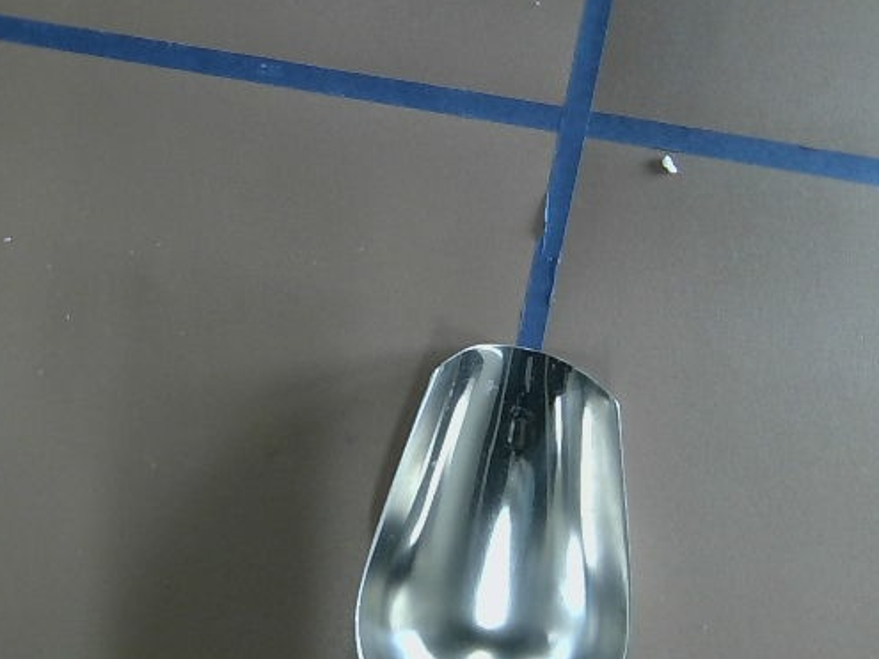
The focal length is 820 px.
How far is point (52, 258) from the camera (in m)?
0.335
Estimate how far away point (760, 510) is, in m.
0.321
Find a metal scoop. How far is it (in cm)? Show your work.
Position in the image: (492, 608)
Edge pixels: (368, 560), (627, 560)
Size in the image = 627 - 368 = 259 px
Actual size ≈ 9.6 cm
Depth = focal length × actual size / size in the image = 820 × 9.6 / 259 = 30.4 cm
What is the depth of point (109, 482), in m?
0.339
